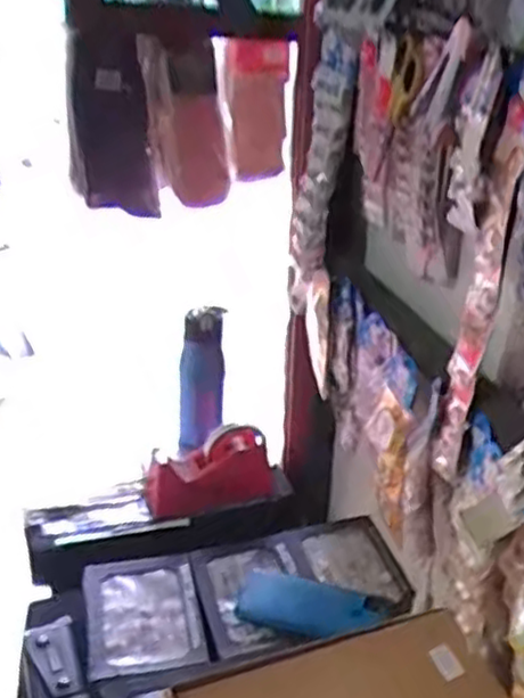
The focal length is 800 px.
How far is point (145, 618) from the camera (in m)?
0.862
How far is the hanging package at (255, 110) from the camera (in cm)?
112.2
